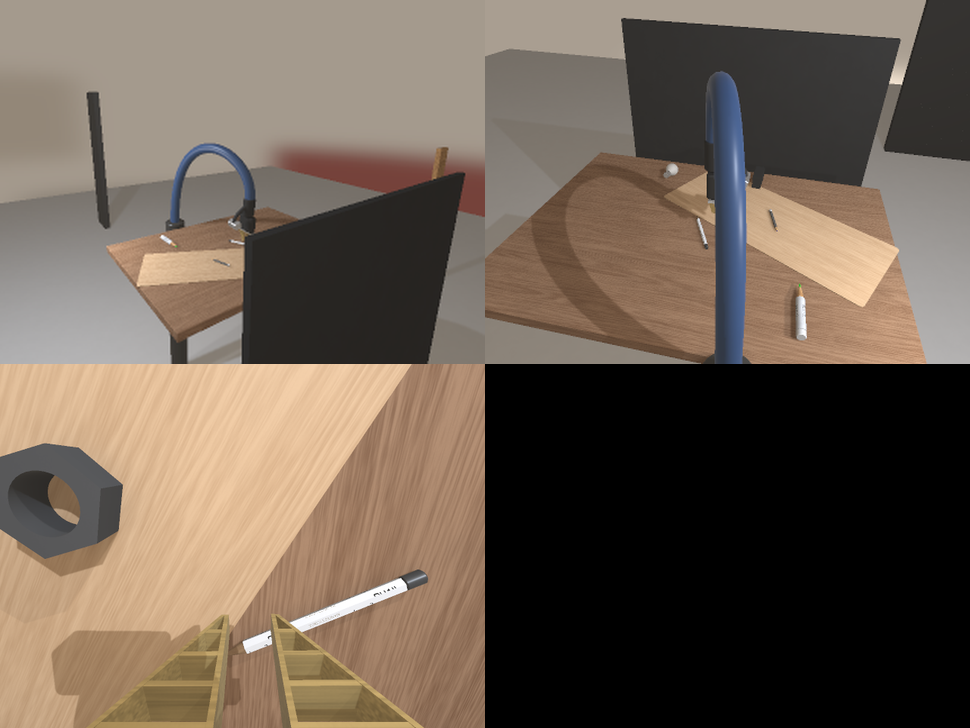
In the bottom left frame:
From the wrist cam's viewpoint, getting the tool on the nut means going up.
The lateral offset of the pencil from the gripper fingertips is 2.0 in right.
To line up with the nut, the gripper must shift left.
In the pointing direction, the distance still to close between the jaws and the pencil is 1.3 in.
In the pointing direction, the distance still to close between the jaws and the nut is 0.7 in.
